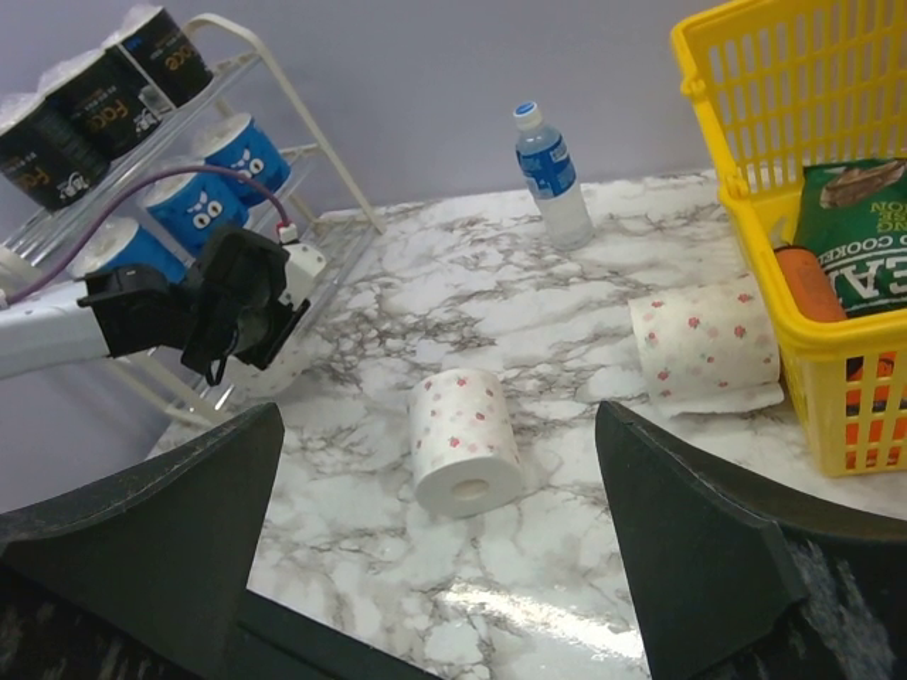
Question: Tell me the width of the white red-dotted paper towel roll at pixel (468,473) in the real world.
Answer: around 10.1 cm

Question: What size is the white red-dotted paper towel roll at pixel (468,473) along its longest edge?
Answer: around 14.7 cm

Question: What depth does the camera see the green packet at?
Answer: around 52.8 cm

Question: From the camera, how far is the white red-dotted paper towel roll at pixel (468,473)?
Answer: around 52.9 cm

